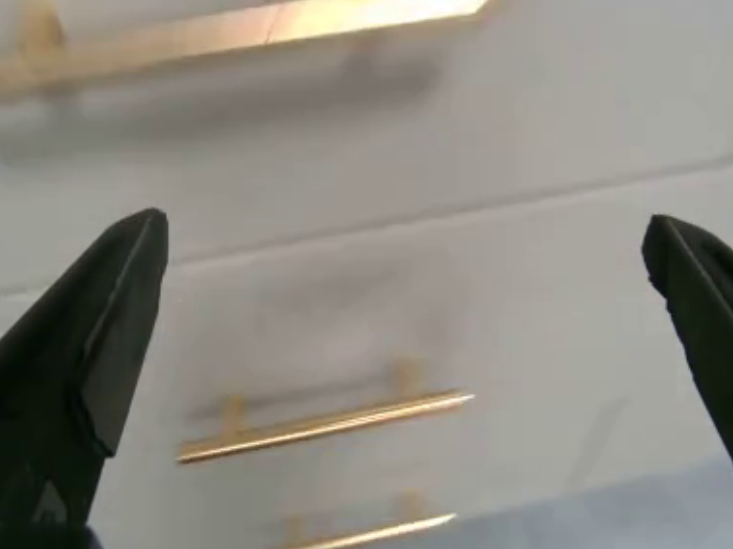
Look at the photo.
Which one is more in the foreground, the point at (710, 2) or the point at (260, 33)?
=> The point at (260, 33) sits closer.
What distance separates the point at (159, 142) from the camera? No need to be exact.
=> I'd estimate 220 mm.
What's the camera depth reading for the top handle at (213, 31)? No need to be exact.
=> 192 mm or so.
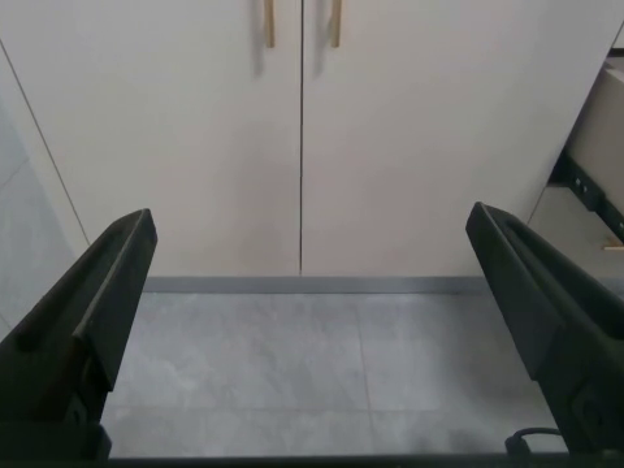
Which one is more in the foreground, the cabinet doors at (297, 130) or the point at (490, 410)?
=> The cabinet doors at (297, 130) sits closer.
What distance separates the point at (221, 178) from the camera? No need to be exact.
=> I'd estimate 716 mm.
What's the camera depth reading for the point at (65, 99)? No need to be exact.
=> 607 mm or so.
